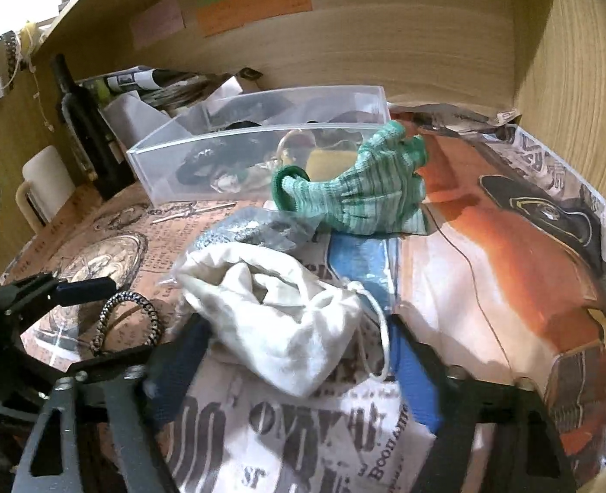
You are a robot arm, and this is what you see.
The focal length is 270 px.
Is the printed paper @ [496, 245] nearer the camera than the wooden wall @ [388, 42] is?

Yep.

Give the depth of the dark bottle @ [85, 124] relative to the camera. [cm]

28.0 centimeters.

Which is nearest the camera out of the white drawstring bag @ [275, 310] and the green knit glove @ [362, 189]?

The white drawstring bag.

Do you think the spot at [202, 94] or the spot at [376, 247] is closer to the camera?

The spot at [376, 247].

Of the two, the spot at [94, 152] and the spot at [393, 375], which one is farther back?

The spot at [94, 152].

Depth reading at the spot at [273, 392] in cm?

10.9 centimeters.

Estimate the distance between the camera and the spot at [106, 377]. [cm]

9.2 centimeters.

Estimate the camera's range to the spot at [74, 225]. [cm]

33.4 centimeters.

